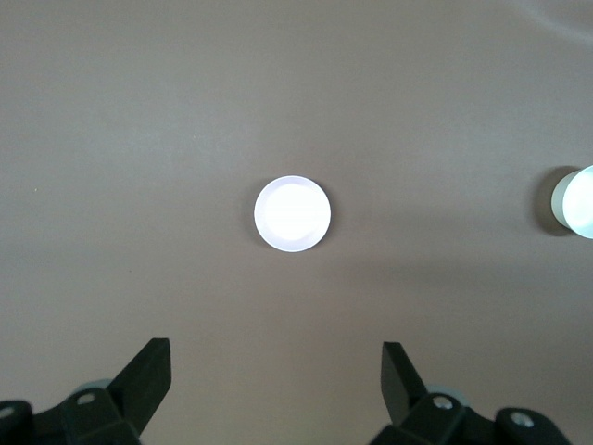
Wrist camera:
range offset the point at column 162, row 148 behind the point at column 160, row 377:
44.9 cm
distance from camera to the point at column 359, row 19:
56.2 cm
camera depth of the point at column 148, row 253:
61.5 cm
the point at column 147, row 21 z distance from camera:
56.4 cm
